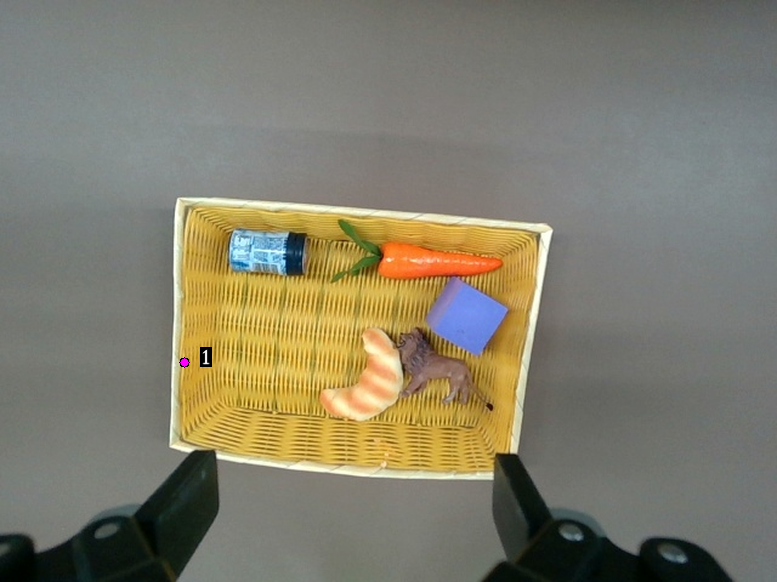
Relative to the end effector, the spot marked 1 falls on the left.
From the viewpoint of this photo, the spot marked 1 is 20 inches away.
